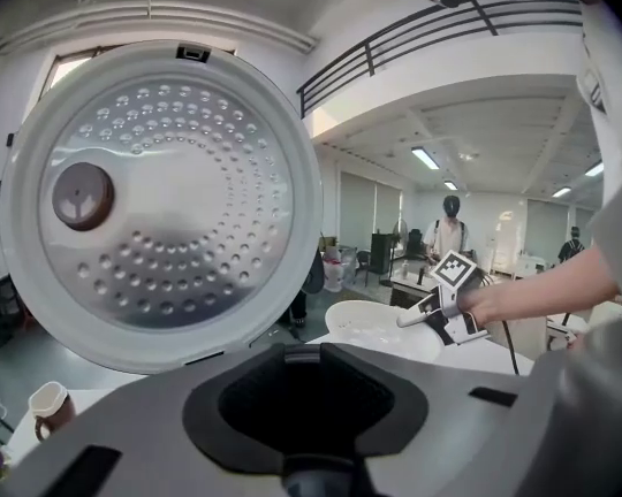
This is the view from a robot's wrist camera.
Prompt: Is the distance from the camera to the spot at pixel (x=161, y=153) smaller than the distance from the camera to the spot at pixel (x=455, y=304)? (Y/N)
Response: Y

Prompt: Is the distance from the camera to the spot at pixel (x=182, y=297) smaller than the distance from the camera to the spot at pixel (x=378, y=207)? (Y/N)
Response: Y

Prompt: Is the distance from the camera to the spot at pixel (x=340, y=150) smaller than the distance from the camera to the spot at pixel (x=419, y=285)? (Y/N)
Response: N

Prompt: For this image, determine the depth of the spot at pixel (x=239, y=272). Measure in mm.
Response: 141 millimeters

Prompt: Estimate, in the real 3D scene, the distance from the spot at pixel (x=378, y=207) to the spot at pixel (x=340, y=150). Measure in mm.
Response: 2058 millimeters

